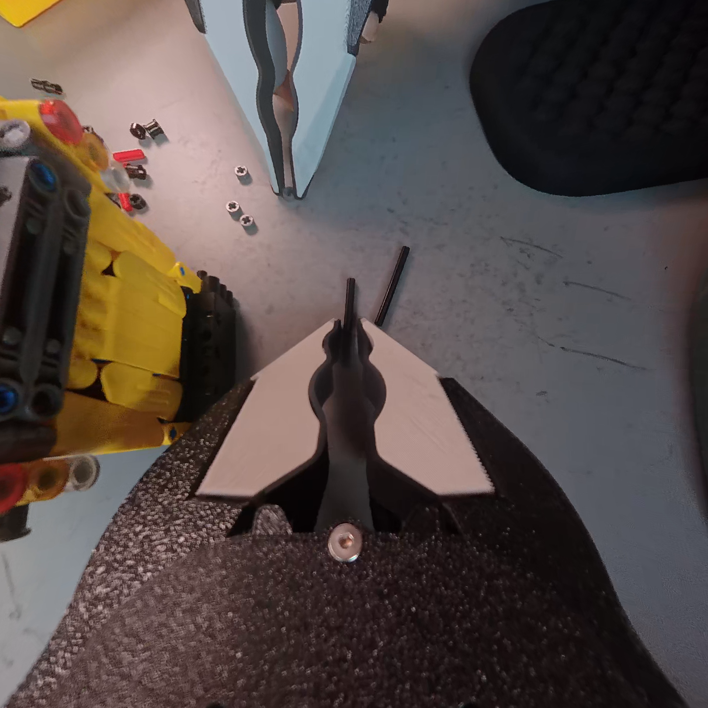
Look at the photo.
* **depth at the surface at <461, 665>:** 40 millimeters
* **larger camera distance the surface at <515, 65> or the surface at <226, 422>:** The surface at <515, 65>
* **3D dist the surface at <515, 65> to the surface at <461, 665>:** 255 millimeters
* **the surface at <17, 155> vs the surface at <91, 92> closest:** The surface at <17, 155>
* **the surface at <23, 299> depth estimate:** 60 millimeters
